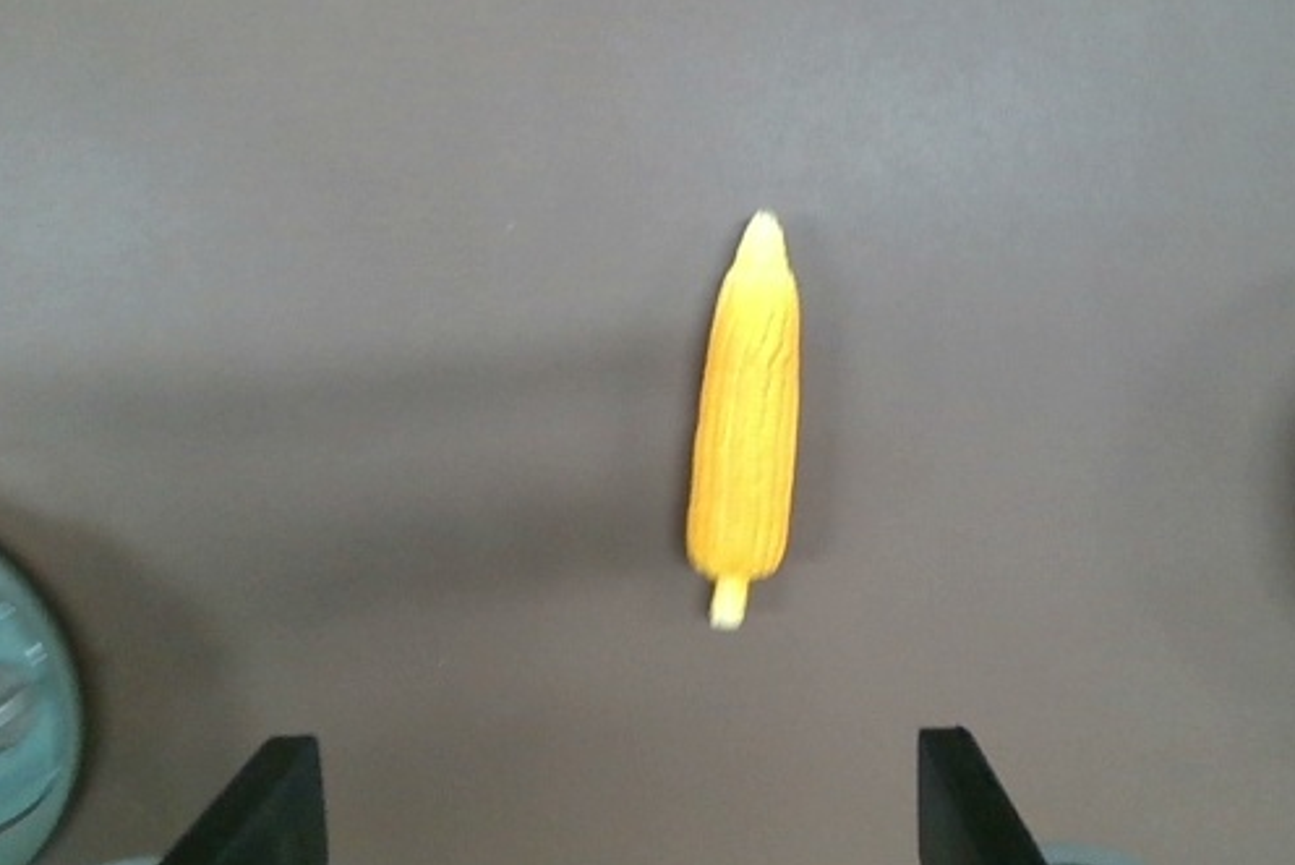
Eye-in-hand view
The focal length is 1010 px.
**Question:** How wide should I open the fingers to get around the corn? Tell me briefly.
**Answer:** About 4.9 cm across.

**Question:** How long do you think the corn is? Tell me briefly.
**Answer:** Looks like 21.2 cm.

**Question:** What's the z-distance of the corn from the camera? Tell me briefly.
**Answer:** Around 48.9 cm.

